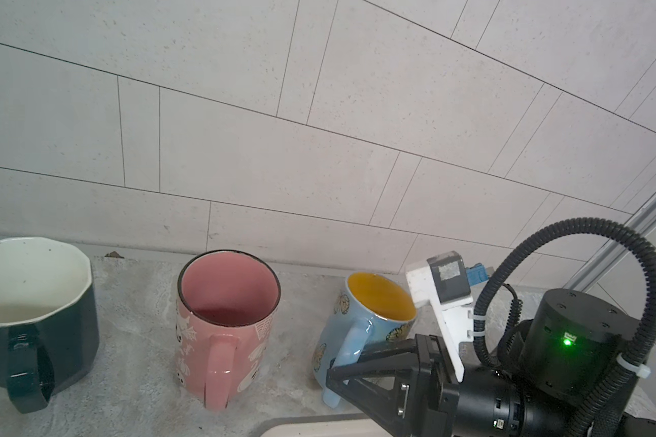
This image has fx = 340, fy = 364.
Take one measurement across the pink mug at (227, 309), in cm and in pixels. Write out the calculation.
Actual size ≈ 13.3 cm
Edge pixels: (226, 405), (229, 250)
Size in pixels = √((229 − 226)² + (405 − 250)²) = 155 px
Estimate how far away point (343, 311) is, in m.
0.34
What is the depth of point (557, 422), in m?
0.25
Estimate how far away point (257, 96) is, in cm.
38.7
